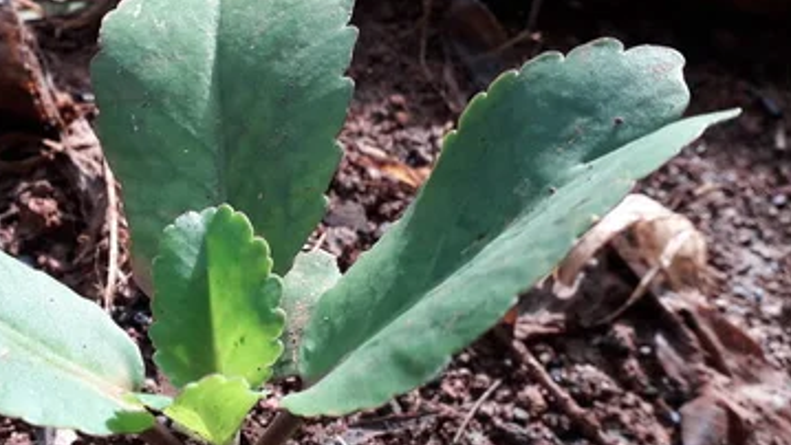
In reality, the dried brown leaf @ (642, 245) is 2.6 centimetres wide.
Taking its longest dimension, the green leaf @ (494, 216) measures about 9.0 centimetres.
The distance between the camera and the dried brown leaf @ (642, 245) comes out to 44.6 centimetres.
